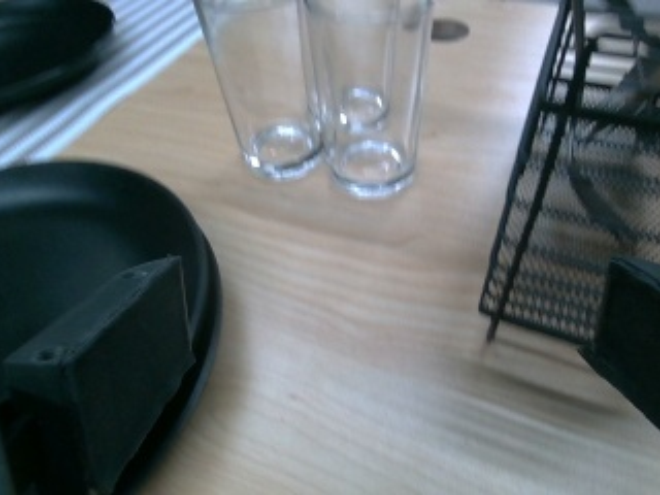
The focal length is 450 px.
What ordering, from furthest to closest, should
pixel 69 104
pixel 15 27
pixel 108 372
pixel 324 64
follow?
1. pixel 15 27
2. pixel 69 104
3. pixel 324 64
4. pixel 108 372

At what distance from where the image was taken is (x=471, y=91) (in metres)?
0.345

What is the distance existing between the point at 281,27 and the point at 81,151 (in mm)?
197

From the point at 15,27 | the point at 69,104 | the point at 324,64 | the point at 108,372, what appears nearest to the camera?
the point at 108,372

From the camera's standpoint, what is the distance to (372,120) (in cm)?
23.3

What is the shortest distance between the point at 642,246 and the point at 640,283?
0.638 feet

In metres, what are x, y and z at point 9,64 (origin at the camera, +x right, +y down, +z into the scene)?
(-0.290, -0.166, 0.418)

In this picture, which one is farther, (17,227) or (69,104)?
(69,104)

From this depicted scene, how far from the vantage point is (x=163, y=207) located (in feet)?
0.777

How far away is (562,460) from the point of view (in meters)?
0.171

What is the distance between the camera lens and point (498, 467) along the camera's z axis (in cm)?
17.2

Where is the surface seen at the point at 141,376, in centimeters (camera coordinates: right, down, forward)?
(-3.0, 2.1, 7.3)

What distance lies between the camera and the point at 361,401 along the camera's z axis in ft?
0.638

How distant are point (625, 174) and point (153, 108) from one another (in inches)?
13.60

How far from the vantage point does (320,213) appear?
0.272 m

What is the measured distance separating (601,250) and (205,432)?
8.57 inches

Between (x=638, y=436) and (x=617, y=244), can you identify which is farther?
(x=617, y=244)

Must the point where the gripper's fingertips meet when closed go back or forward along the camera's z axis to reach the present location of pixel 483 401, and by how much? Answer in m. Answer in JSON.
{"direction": "forward", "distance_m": 0.077}

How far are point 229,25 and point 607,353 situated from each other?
0.211 m

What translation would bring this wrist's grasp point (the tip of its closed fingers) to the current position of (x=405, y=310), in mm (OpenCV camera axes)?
(23, 23, 110)

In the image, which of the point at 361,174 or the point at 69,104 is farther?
the point at 69,104

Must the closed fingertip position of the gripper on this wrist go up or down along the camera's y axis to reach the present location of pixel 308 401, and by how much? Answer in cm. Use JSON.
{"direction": "down", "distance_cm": 5.9}

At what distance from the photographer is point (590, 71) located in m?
0.345

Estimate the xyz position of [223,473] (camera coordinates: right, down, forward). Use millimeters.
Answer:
(-42, 91, 181)

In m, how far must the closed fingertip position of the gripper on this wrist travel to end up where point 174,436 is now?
0.111

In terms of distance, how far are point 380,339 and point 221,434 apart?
0.081m

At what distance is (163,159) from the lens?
12.56 inches
